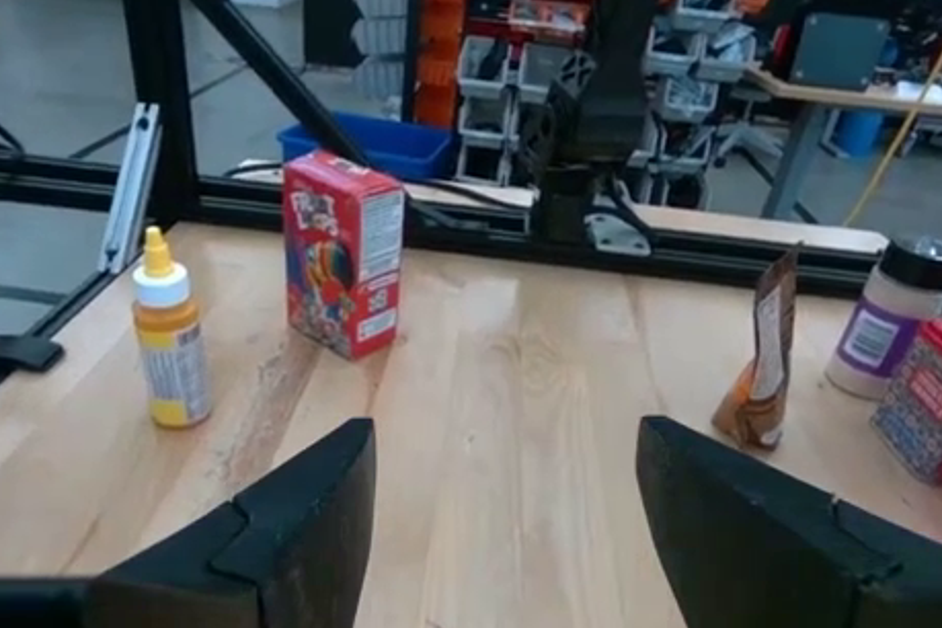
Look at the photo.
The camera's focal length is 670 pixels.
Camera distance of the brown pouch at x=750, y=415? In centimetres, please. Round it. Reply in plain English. 40 centimeters from the camera.
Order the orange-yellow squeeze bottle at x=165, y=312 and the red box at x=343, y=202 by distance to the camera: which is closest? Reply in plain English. The orange-yellow squeeze bottle is nearer the lens.
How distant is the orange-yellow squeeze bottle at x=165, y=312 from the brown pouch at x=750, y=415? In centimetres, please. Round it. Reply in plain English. Around 34 centimeters, point to point.
